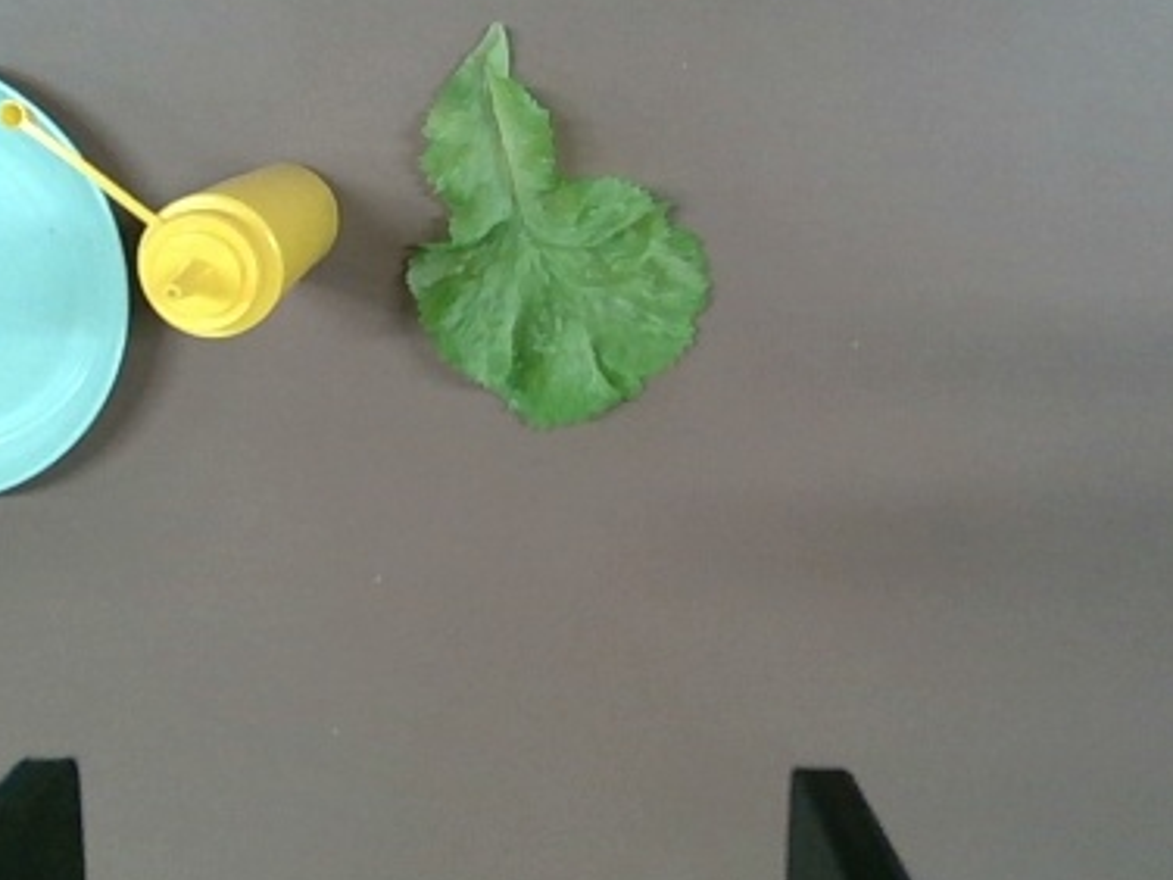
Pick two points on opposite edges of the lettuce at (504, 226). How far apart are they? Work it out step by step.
Actual size ~ 14.4 cm
Edge pixels: (422, 137), (647, 379)
Apparent size = sqrt((647 - 422)**2 + (379 - 137)**2) = 330 px
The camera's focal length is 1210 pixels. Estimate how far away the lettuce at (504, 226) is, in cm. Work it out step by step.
Depth = focal length * actual size / apparent size = 1210 * 14.4 / 330 = 52.8 cm
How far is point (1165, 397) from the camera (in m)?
0.538
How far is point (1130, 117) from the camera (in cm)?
51.2
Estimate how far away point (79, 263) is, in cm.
52.5
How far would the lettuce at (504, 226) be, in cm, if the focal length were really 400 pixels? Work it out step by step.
Depth = focal length * actual size / apparent size = 400 * 14.4 / 330 = 17.5 cm
